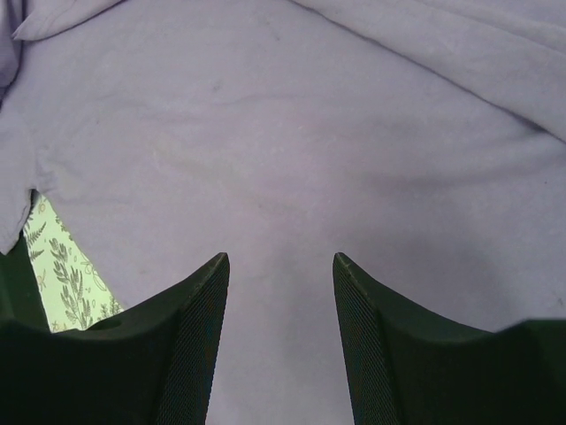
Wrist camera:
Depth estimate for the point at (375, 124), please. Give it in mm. About 219 millimeters from the camera.
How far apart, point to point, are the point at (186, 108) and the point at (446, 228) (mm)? Somewhere around 212 millimeters.
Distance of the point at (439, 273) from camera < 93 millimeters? No
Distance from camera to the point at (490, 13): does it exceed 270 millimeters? No
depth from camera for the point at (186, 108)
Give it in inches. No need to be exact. Roughly 11 inches.
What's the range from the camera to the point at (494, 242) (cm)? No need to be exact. I'd estimate 19 centimeters.
